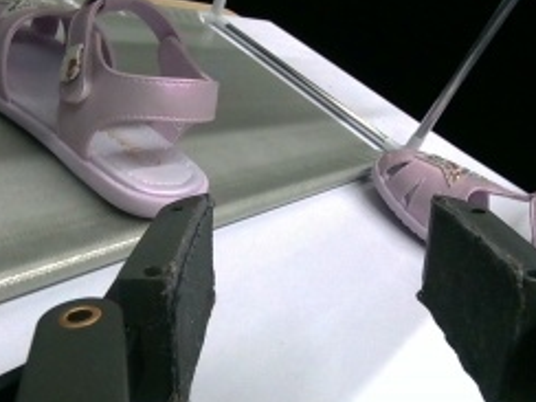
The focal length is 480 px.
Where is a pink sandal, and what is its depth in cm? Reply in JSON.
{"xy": [108, 117], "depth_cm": 18.9}
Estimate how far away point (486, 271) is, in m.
0.079
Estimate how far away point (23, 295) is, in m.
0.164
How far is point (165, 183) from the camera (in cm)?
21.2
